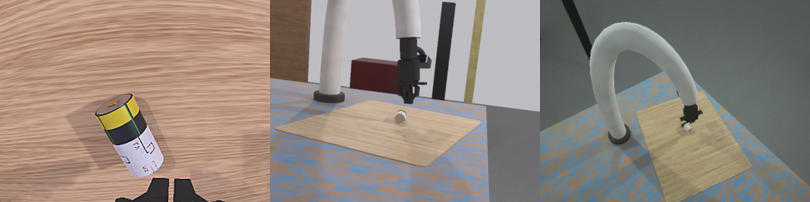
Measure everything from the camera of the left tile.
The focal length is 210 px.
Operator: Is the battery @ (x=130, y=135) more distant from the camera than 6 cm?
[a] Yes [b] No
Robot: [a] Yes
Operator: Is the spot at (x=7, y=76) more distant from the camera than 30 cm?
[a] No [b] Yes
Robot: [a] No
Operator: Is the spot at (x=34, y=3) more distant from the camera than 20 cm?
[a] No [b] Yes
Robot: [a] No
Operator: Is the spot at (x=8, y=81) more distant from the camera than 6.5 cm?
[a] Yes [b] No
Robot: [a] Yes
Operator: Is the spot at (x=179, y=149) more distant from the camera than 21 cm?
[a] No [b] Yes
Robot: [a] No
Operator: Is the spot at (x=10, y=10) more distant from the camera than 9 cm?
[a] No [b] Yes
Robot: [b] Yes
